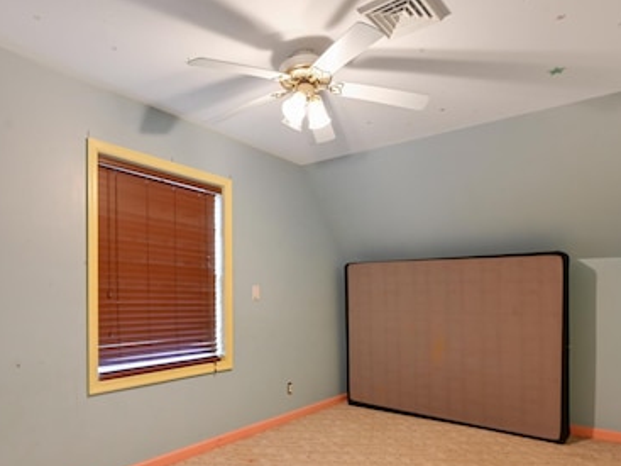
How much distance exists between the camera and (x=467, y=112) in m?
3.05

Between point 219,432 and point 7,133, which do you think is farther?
point 219,432

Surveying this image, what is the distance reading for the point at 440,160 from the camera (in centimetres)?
353

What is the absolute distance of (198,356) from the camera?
10.4 feet

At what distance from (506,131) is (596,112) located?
0.52 metres

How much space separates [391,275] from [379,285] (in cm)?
16

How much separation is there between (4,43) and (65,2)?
1.92ft

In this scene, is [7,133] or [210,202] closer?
[7,133]

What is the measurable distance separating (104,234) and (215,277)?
3.09ft

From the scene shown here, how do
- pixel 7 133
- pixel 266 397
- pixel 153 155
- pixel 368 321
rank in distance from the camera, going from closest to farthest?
pixel 7 133, pixel 153 155, pixel 266 397, pixel 368 321

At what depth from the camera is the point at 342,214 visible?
439 centimetres

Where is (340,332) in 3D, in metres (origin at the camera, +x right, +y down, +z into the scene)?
(0.32, 1.09, 4.63)

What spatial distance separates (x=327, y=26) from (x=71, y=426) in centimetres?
249

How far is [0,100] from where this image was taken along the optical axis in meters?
2.30

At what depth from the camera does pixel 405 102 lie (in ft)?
7.37

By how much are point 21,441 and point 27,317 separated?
2.09ft

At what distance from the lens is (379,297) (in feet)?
14.2

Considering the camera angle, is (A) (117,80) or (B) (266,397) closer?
(A) (117,80)

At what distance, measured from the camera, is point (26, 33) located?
221 cm

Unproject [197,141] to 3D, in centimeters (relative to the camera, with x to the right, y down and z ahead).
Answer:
(-83, -64, 328)

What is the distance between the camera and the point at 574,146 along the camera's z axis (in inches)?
121

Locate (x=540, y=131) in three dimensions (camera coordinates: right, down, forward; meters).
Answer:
(1.55, -0.66, 3.07)

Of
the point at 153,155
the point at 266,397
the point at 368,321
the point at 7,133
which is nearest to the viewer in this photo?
the point at 7,133
